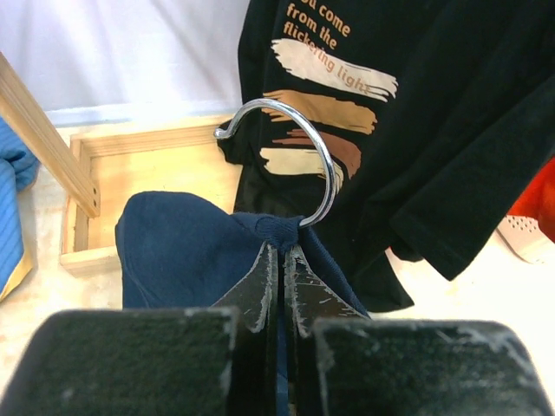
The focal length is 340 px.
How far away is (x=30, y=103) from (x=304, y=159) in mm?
340

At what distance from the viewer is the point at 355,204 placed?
0.40 m

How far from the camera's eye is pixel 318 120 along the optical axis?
1.466 ft

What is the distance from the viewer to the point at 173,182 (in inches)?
22.97

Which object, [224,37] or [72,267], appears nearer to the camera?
[72,267]

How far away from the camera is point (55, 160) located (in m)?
0.41

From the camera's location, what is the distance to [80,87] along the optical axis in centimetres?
62.1

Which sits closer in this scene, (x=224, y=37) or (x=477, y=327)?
(x=477, y=327)

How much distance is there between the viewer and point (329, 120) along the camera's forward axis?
0.43 metres

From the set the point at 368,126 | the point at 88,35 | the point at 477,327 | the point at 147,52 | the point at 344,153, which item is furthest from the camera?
the point at 147,52

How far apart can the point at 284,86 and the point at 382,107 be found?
0.493 ft

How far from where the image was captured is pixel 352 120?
398 mm

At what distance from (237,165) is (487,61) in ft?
1.48

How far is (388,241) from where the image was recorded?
1.240 feet

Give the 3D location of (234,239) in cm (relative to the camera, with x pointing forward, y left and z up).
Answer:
(16.3, 2.3, -1.5)

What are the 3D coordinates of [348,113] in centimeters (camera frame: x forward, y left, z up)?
(39.4, -7.7, 11.0)

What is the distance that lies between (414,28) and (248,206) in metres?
0.32

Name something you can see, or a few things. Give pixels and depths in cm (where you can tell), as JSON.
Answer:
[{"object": "silver hook", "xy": [329, 176]}, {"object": "t-shirt", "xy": [173, 251], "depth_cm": 18.0}]
